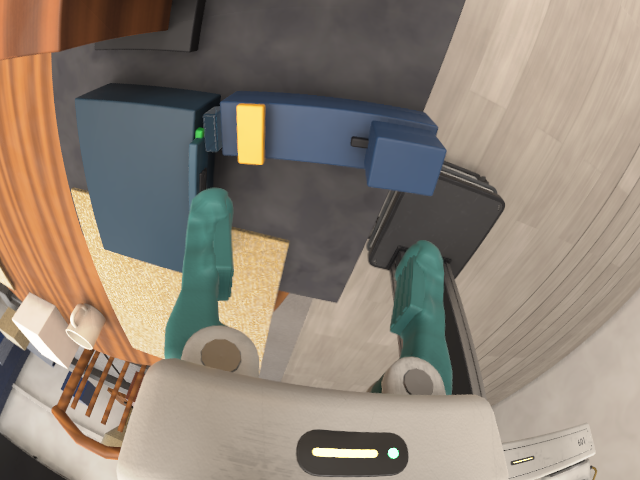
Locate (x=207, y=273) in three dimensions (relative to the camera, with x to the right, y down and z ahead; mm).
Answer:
(-32, 10, 80)

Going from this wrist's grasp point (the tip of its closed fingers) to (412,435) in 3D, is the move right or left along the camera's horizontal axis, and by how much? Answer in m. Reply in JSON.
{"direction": "right", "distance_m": 0.016}

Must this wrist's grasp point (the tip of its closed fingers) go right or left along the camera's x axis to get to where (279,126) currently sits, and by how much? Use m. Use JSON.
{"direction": "left", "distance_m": 0.033}

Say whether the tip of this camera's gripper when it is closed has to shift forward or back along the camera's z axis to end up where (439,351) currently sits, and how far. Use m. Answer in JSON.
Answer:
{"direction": "back", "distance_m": 0.042}

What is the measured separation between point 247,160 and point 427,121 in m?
0.153

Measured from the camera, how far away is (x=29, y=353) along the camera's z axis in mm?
2306

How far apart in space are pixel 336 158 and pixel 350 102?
0.053m

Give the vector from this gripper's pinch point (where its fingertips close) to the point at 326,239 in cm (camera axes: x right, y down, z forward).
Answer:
(0.7, 0.2, 23.5)

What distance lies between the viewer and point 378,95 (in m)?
0.245

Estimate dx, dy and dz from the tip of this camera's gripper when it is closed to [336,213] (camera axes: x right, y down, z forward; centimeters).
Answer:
(1.8, -2.8, 20.9)

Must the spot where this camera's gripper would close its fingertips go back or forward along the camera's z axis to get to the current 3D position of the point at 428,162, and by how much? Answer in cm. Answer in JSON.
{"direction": "forward", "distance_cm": 7.3}

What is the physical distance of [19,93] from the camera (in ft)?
0.763

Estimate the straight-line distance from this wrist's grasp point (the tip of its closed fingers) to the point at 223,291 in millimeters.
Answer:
49

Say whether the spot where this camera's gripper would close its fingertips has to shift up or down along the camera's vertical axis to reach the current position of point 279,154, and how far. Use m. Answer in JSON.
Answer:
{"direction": "up", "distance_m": 0.070}

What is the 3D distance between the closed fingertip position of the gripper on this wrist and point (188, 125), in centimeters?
16.7

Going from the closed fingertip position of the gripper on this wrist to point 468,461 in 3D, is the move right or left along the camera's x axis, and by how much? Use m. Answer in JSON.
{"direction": "right", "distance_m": 0.027}

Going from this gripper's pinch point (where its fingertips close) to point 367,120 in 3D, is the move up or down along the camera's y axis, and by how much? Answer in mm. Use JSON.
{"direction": "up", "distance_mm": 92}

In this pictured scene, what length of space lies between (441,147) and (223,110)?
0.172 meters

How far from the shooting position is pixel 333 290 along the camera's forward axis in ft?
1.366

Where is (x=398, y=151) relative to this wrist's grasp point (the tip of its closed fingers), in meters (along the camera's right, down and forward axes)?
(0.053, -0.059, 0.070)
